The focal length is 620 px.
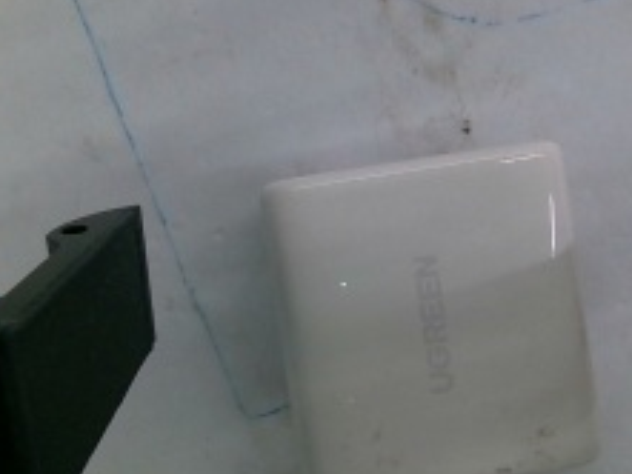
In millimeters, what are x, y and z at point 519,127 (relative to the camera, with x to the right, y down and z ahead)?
(38, -21, 115)

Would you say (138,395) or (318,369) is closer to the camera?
(318,369)

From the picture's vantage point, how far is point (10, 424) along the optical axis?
0.066m

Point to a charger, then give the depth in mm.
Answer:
(433,318), 90 mm

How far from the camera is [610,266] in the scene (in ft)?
0.376

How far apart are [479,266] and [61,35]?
91 mm

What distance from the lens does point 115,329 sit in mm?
90

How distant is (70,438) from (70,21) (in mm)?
83

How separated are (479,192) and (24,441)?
6.5 centimetres

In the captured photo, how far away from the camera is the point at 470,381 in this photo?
90 millimetres

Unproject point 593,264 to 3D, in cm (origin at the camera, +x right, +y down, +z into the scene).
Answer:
(5.3, 0.5, 11.5)

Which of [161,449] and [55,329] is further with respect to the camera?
[161,449]

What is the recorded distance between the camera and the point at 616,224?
0.114 m

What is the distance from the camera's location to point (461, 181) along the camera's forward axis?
0.090 metres

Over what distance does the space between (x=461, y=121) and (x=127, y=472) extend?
95 millimetres

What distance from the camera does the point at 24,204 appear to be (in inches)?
4.88

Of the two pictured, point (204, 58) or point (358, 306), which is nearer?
point (358, 306)

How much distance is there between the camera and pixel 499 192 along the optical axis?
89 millimetres
